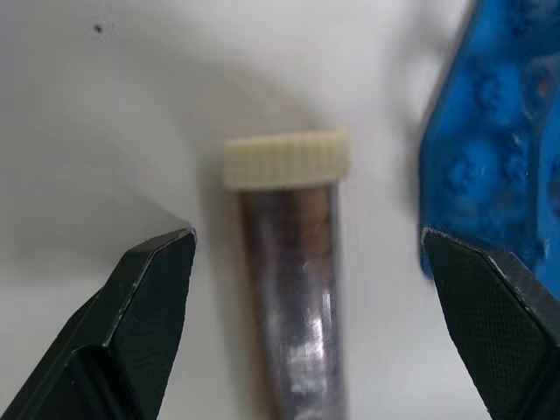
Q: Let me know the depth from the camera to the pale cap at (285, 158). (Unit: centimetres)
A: roughly 9 centimetres
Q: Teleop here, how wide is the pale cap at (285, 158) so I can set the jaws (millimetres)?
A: roughly 15 millimetres
